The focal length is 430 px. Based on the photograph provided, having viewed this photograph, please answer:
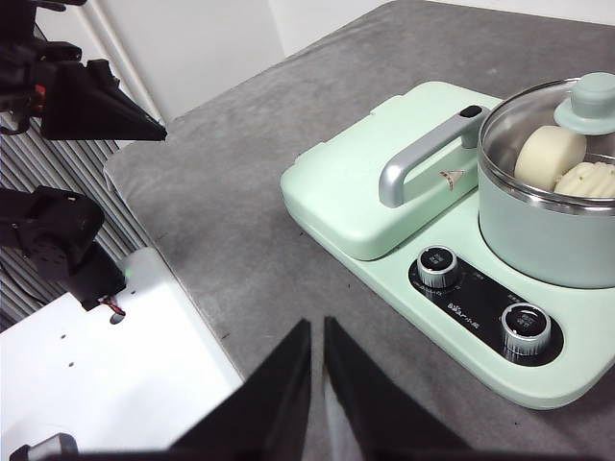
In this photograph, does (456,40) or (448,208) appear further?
(456,40)

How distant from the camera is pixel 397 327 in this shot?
41.6 cm

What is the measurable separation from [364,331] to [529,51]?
57.0 centimetres

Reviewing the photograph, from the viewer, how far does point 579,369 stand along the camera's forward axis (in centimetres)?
29.8

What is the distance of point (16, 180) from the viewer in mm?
1265

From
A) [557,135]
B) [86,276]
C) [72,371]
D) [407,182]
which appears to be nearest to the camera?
[557,135]

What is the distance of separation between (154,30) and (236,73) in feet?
1.008

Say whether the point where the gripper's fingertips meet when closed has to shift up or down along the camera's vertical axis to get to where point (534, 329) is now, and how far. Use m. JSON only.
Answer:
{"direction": "down", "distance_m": 0.042}

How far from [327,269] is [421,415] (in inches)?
16.36

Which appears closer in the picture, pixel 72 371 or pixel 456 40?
pixel 72 371

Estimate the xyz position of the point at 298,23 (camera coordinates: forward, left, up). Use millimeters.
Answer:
(1421, 55, 672)

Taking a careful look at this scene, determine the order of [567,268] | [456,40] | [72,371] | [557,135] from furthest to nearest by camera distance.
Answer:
1. [456,40]
2. [72,371]
3. [557,135]
4. [567,268]

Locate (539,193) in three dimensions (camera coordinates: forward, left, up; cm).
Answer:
(30.1, -15.5, 2.5)

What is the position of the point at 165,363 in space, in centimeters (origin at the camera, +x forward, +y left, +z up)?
(45.8, 15.7, -14.2)

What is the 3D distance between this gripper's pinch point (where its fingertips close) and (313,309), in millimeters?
338

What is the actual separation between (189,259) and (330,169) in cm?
22.6

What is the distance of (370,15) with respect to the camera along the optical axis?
996mm

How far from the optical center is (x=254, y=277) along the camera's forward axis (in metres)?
0.512

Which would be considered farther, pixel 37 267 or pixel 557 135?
pixel 37 267

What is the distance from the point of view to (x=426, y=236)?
0.417 meters

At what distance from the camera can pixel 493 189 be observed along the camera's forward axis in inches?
13.18

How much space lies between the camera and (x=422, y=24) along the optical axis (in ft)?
2.910

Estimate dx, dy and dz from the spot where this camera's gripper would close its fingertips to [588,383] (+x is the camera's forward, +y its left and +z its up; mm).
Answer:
(170, -183, -75)

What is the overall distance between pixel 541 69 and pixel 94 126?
62.6cm

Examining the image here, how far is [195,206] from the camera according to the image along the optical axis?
2.111 ft

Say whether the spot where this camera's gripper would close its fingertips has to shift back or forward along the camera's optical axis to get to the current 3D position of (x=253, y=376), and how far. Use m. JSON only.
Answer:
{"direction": "back", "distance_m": 0.034}

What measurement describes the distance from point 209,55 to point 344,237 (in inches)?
51.55
